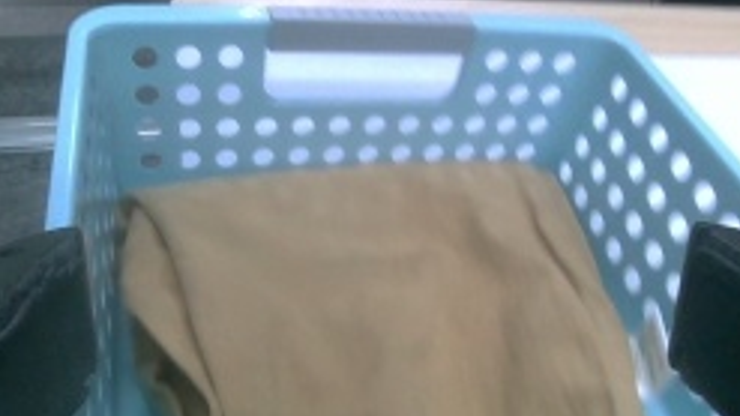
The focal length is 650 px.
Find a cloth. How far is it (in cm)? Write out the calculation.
Location: (384, 357)
Edges: (139, 368), (630, 368)
Size in pixels = 630 − 139 = 491 px
True size ≈ 15.7 cm
Depth = focal length × true size ÷ size in pixels = 650 × 15.7 ÷ 491 = 20.8 cm
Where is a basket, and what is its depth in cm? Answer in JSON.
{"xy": [208, 91], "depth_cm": 24.3}
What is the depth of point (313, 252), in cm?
23.8
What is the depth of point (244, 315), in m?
0.208
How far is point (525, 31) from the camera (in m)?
0.254
